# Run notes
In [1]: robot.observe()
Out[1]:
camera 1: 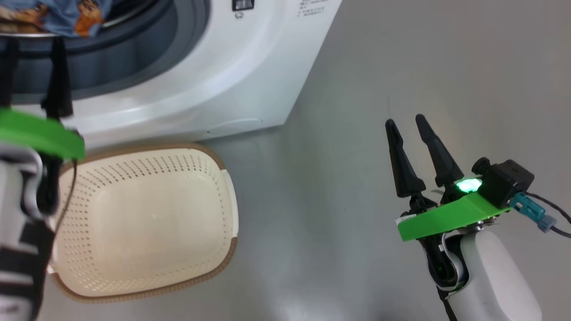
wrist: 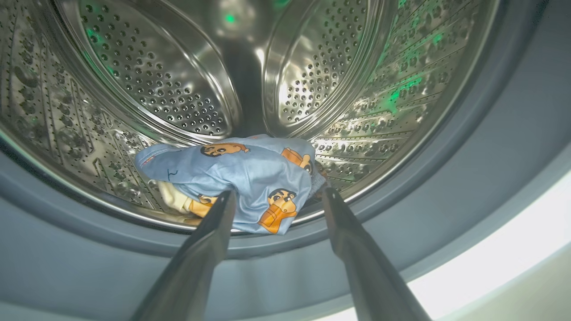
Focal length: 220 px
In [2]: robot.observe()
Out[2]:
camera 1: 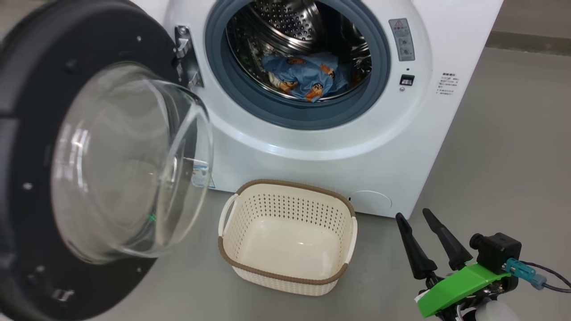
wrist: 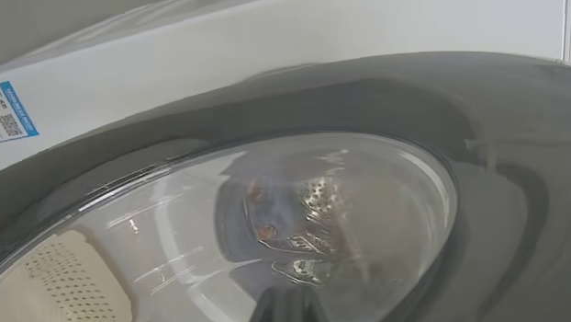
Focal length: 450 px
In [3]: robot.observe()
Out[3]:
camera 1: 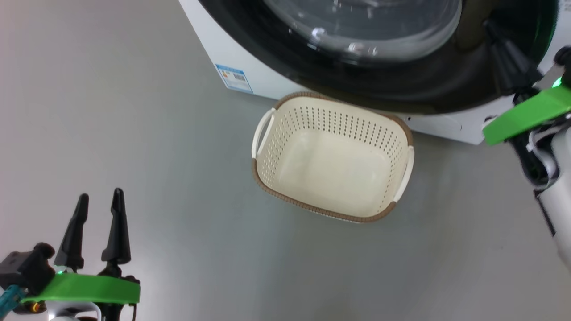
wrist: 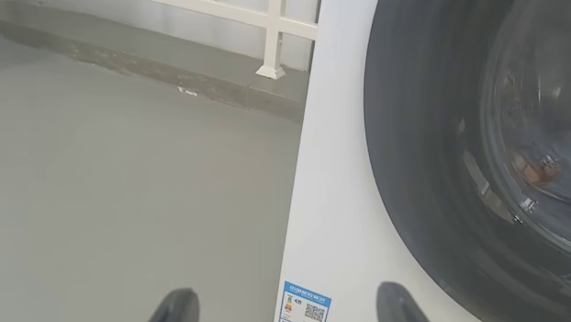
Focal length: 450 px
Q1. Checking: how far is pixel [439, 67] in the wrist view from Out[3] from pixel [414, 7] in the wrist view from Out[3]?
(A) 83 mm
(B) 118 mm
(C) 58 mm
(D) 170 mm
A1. C

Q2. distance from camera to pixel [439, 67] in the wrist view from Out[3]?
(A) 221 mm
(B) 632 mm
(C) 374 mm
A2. C

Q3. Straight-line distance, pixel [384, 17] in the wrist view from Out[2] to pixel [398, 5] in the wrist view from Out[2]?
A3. 14 mm

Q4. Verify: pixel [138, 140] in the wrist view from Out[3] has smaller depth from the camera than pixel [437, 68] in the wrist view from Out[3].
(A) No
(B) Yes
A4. A

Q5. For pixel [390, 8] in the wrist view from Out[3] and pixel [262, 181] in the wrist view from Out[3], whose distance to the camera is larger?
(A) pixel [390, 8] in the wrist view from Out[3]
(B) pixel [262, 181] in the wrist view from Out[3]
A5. B

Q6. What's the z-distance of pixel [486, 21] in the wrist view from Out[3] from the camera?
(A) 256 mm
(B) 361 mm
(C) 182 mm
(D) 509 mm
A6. B

